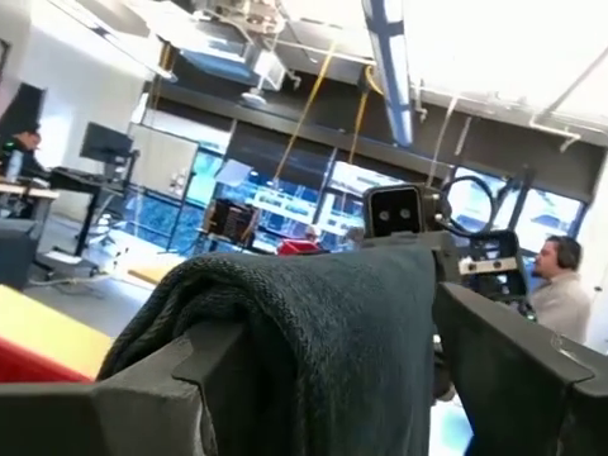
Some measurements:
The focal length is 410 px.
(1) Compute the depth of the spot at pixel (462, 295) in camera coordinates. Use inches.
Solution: It's about 3.7in away.
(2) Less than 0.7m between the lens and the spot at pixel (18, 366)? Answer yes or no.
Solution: Yes
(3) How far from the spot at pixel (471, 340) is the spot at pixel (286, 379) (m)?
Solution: The distance is about 0.039m.
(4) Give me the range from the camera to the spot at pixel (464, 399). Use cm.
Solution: 8.8cm.
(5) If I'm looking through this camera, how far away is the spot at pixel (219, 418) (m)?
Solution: It's about 0.066m away.
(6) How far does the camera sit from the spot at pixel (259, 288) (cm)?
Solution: It's about 8.1cm away.
